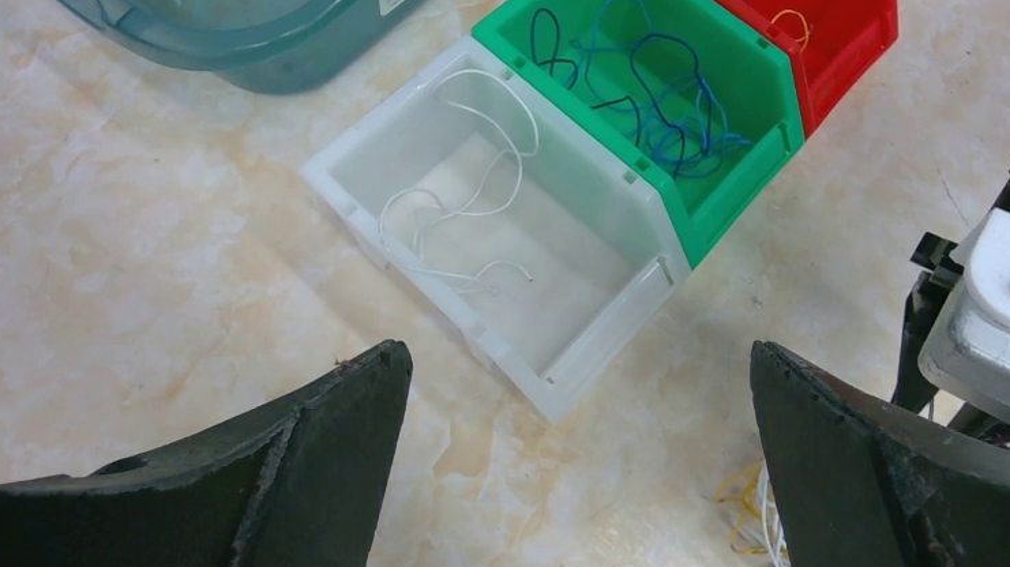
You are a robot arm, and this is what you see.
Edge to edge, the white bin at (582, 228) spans 119 millimetres.
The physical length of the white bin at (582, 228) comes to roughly 183 millimetres.
